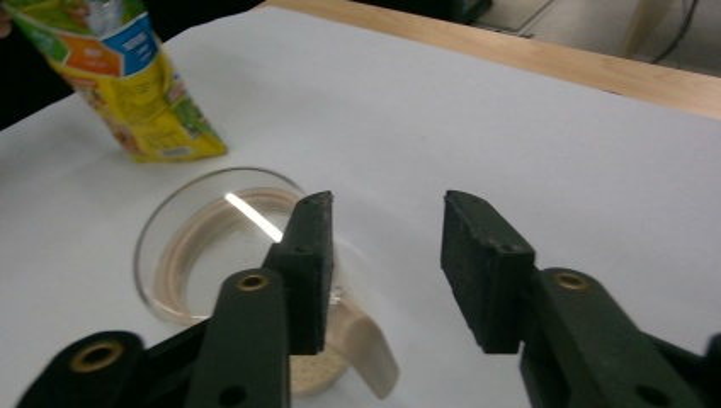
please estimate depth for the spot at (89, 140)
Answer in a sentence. From the viewpoint of this photo, the spot at (89, 140) is 40.5 cm away.
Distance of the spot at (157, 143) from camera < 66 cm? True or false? True.
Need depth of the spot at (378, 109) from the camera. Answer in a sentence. Relative to the camera, the spot at (378, 109) sits at a depth of 36.1 cm.
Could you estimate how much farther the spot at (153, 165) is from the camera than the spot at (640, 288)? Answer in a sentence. How much farther the spot at (153, 165) is than the spot at (640, 288) from the camera: 14.8 cm.
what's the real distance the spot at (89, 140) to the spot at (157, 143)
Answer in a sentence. The Euclidean distance from the spot at (89, 140) to the spot at (157, 143) measures 14.2 cm.
